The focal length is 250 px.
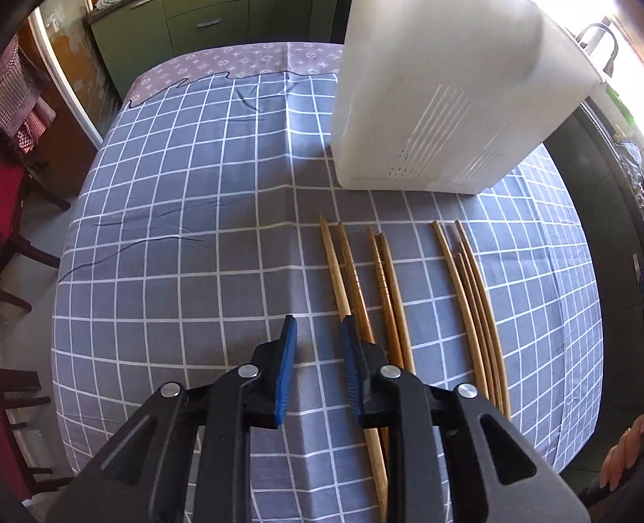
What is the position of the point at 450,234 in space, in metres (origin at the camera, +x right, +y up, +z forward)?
(0.095, 0.020, 0.169)

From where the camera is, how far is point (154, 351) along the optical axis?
0.120m

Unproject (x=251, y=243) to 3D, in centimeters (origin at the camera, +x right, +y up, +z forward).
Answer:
(-4.2, 1.1, 14.9)

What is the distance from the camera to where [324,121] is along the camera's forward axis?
189 millimetres

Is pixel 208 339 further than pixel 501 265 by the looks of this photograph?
No

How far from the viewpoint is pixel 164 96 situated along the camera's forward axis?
18.8cm

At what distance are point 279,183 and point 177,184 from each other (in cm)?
7.6

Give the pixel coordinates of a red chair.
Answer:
[7, 206]

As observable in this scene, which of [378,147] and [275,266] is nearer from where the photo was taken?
[378,147]

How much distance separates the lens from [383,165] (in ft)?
0.463

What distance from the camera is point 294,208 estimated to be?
0.522 ft

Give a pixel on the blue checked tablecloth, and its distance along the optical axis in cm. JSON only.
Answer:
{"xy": [188, 248], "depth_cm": 14.3}

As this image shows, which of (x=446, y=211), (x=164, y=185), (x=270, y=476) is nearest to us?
(x=270, y=476)

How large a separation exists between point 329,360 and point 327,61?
0.300m

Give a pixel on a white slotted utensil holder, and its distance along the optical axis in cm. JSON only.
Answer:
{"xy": [448, 103], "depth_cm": 9.1}

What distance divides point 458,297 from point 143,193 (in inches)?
9.38

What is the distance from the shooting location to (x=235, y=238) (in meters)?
0.149

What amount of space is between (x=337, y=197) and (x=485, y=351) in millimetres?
149

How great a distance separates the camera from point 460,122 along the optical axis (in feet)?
0.336

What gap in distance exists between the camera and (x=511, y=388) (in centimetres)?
13.7
